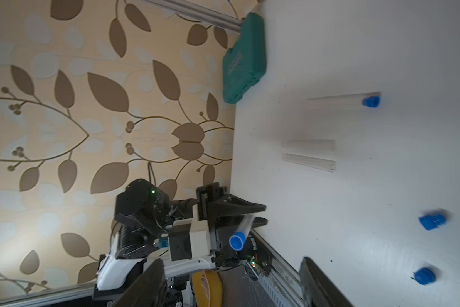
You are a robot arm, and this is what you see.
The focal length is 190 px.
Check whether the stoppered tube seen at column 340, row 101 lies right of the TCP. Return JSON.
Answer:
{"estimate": true}
